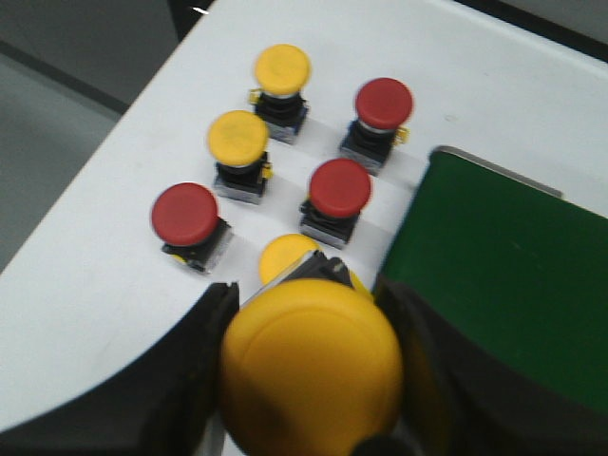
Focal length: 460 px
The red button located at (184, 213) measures 3.7 cm across.
